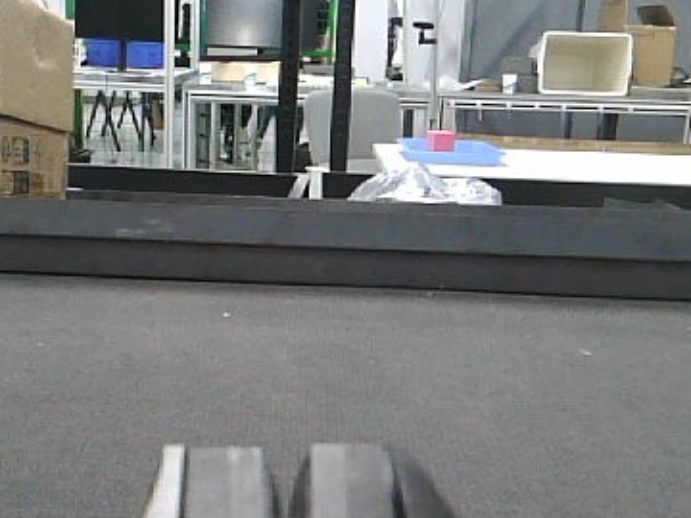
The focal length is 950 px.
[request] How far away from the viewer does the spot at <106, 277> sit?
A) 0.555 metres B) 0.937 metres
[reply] B) 0.937 metres
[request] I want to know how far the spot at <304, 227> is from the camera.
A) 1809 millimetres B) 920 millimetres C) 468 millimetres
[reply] B) 920 millimetres
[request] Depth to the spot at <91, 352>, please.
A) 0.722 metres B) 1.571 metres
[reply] A) 0.722 metres
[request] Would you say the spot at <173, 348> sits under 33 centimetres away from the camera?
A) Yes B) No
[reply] B) No
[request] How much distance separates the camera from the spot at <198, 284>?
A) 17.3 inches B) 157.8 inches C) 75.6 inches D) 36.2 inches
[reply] D) 36.2 inches
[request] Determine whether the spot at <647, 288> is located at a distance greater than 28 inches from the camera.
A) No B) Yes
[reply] B) Yes
